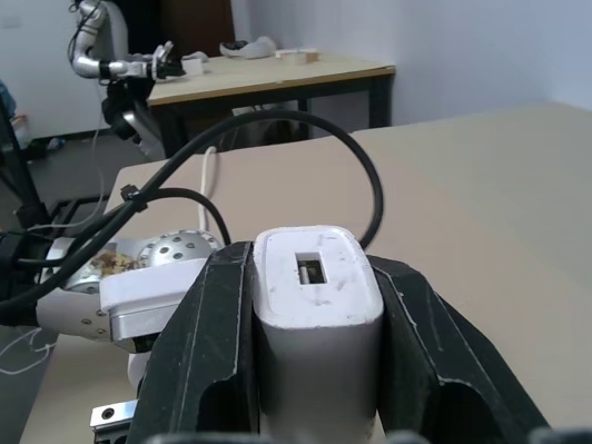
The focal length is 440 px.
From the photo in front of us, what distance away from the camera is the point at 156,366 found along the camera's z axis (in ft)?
0.195

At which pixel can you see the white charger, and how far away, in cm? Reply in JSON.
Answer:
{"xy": [317, 307], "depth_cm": 7.3}

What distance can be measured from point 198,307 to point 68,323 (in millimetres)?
238

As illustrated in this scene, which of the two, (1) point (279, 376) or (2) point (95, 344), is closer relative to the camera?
(1) point (279, 376)

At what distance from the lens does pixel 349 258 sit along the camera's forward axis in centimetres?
8.4

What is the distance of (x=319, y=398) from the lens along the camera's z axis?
7.7cm

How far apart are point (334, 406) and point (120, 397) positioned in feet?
0.830

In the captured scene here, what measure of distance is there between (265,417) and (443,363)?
0.035 meters

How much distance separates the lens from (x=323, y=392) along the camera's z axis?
77 mm

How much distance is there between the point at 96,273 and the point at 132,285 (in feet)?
0.343

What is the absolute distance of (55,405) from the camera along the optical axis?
0.278 meters

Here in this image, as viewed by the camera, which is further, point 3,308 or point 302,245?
point 3,308

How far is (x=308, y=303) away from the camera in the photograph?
0.074 meters

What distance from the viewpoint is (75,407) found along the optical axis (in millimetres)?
277

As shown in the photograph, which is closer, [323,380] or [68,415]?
[323,380]

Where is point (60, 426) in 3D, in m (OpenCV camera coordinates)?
(-0.147, 0.128, 0.264)

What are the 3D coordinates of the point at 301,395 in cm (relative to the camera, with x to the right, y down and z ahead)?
(0.1, 3.0, 7.7)

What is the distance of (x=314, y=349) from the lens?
7.2 centimetres
